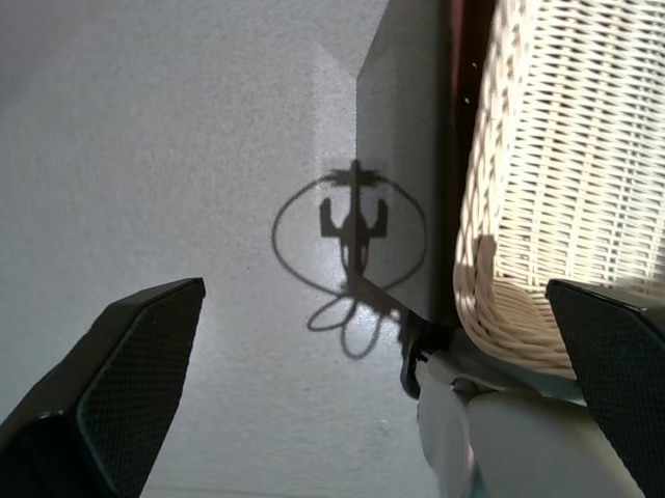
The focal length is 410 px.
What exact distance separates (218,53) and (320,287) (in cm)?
37.1

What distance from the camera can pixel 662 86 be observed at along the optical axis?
0.225 metres

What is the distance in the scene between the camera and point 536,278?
23.0 cm

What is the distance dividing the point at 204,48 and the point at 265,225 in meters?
0.272

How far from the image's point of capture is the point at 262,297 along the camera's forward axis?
609mm

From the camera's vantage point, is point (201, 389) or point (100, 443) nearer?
point (100, 443)

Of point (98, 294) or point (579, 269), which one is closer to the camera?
point (579, 269)

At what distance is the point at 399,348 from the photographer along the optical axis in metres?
0.593

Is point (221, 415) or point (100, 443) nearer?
point (100, 443)

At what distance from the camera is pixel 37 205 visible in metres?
0.636

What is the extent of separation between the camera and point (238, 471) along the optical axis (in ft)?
2.053

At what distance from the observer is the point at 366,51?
567 mm

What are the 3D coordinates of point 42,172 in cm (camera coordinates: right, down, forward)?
(-44.9, -12.5, 63.1)

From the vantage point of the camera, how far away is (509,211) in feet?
0.734

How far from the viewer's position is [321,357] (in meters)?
0.605

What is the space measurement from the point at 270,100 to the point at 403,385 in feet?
1.499

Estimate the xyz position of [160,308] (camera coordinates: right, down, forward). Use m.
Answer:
(-0.038, 0.013, 0.091)

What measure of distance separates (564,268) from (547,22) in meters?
0.134

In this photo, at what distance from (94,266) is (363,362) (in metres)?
0.442

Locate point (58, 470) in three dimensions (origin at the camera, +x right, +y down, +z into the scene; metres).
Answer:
(-0.042, 0.034, 0.062)

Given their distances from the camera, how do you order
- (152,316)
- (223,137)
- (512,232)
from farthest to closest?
(223,137) > (512,232) > (152,316)

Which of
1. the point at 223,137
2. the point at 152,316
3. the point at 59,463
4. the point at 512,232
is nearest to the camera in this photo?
the point at 59,463

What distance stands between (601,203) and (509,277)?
67 millimetres
